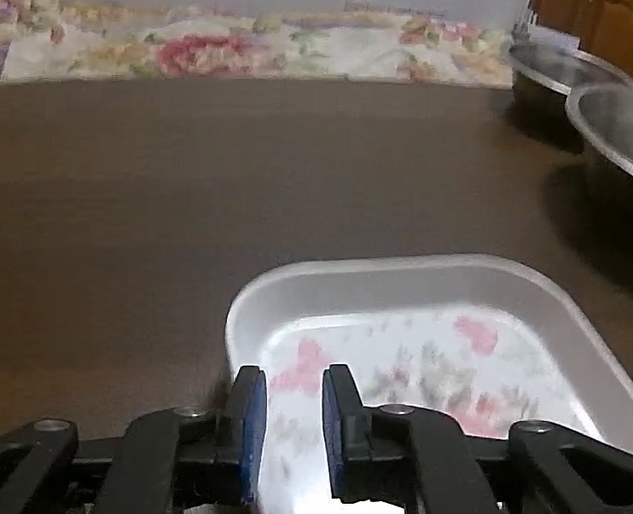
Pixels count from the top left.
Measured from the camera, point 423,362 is 24.4 cm away.
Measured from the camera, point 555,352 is 24.8 cm away.
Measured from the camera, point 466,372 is 24.2 cm away.
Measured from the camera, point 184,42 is 128.9 cm away.
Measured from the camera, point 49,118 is 40.3 cm away.
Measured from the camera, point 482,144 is 45.4 cm away.
